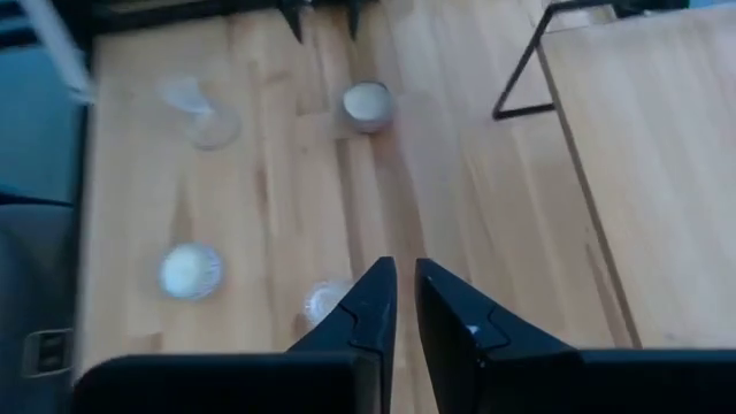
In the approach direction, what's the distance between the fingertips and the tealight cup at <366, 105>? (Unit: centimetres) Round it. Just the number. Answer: 37
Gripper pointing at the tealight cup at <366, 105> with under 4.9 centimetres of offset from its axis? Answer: yes
